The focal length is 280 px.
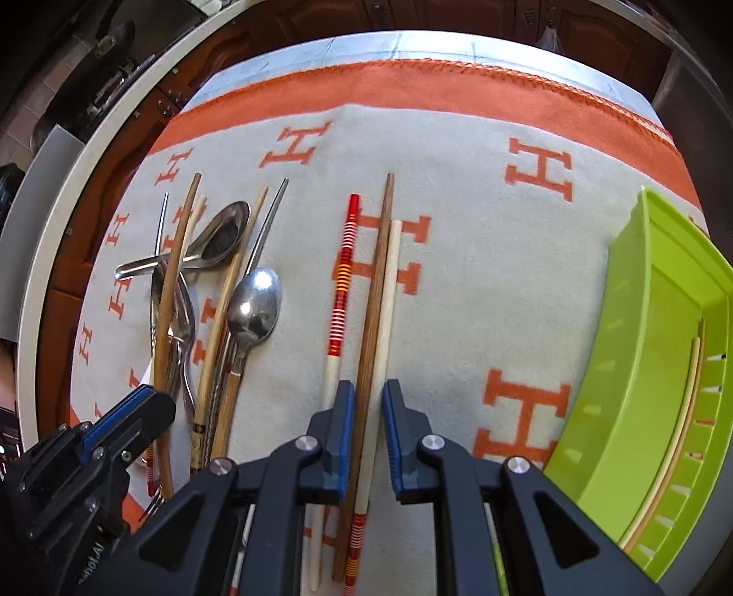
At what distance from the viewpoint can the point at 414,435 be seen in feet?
0.282

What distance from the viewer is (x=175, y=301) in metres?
0.152

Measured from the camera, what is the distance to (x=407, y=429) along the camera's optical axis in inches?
3.44

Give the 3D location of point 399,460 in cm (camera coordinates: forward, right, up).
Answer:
(7.5, 0.9, -4.3)

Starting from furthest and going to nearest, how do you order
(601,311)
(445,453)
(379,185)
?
1. (379,185)
2. (601,311)
3. (445,453)

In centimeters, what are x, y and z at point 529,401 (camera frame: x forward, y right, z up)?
(11.1, 7.6, -4.0)

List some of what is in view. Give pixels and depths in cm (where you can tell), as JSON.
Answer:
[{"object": "lime green slotted basket", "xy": [641, 321]}, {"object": "red-striped chopstick", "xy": [343, 275], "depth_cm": 14.4}, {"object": "dark brown chopstick", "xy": [379, 275], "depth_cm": 13.8}]

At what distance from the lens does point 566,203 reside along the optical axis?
0.125 meters

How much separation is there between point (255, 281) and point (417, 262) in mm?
90

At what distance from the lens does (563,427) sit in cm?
10.4

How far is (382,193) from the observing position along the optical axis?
15.1 cm

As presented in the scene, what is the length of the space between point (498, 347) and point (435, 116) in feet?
0.521

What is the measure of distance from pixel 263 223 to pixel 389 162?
8.9 cm

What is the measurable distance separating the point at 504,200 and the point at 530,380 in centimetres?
9.7

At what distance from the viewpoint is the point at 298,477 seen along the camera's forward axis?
66 millimetres

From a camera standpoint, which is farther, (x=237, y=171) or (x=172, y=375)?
(x=237, y=171)

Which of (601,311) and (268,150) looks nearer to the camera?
(601,311)

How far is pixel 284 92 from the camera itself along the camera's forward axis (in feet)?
0.670
